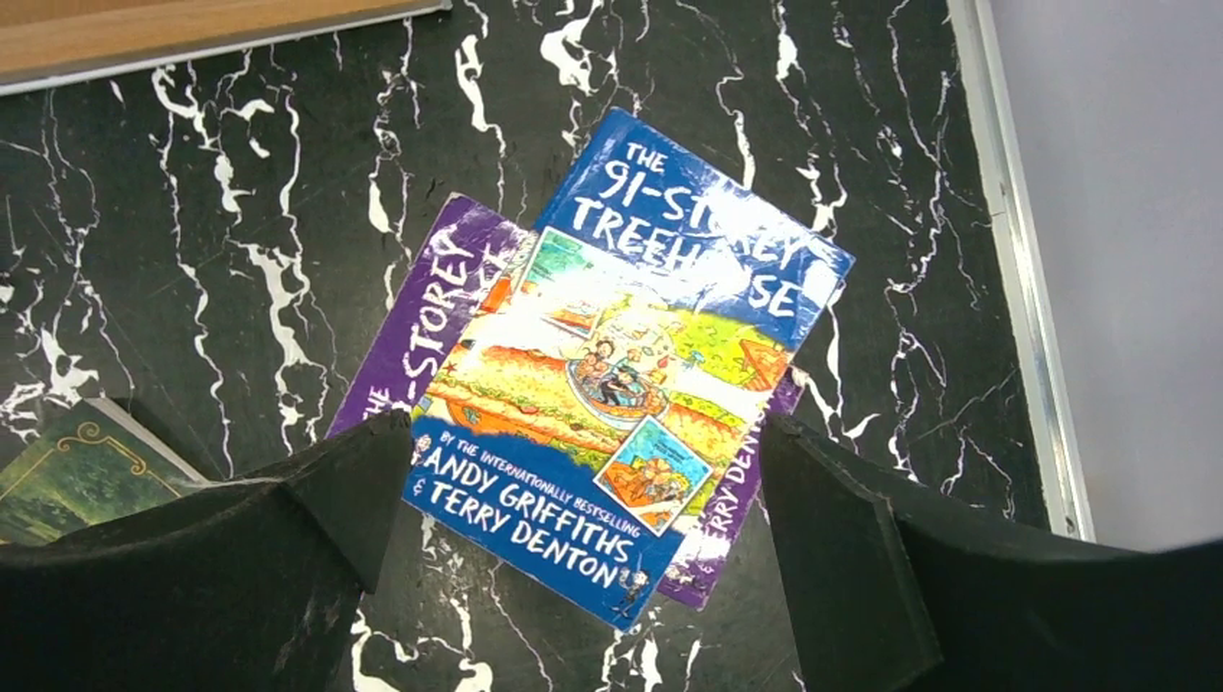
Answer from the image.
How broad is the blue cartoon-cover paperback? Give it in metres. Roughly is fine. Digits only.
0.13
Estimate the camera's range to the blue cartoon-cover paperback. Give it in metres. Roughly is fine. Digits only.
0.28
how long the blue cartoon-cover paperback is? Give it in metres. Roughly is fine. Digits only.
0.20
